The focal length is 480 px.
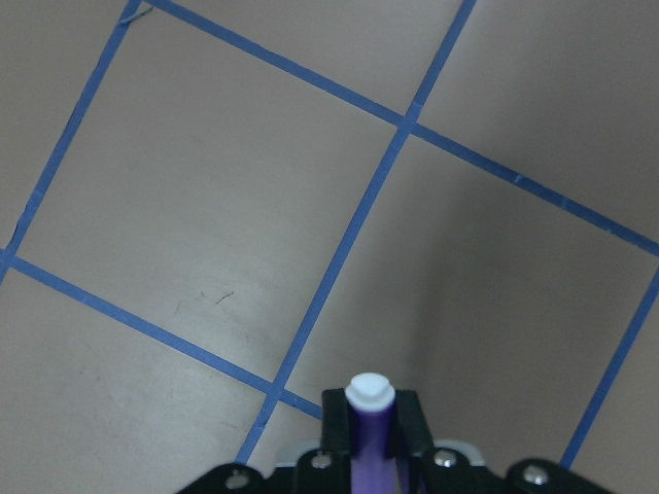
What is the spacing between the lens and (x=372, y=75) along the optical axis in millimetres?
385

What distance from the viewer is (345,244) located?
38.5cm

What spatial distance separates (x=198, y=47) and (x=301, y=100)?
9.3cm

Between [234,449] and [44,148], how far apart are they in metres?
0.286

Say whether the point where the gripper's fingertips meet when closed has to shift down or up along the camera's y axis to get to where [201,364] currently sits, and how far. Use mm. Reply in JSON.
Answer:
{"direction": "down", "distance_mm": 36}

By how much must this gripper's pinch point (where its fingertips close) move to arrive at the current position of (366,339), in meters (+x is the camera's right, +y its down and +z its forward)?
(0.015, 0.015, 0.225)

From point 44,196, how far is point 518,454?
43.6cm

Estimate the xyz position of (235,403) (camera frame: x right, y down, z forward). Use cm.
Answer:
(-7.8, 12.5, 38.5)

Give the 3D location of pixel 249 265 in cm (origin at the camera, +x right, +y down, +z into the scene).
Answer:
(-6.7, 1.3, 38.5)

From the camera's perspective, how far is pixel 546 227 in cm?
38.6

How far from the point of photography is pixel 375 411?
0.456ft

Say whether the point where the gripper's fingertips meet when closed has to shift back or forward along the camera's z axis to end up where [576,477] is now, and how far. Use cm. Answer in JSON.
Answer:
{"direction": "back", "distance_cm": 5.6}

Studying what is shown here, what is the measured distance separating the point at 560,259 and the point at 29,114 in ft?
1.457

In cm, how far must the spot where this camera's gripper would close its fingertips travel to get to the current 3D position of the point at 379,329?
22.7

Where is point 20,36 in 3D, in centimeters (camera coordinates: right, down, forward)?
(-25.2, -17.1, 38.2)

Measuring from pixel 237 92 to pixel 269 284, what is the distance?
157 millimetres

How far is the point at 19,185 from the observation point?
0.383 metres

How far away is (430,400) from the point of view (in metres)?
0.387

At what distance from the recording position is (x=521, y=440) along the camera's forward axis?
1.271 ft

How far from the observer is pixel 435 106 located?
15.16 inches

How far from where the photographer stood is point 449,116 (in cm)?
38.5

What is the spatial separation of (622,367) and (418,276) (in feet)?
0.599
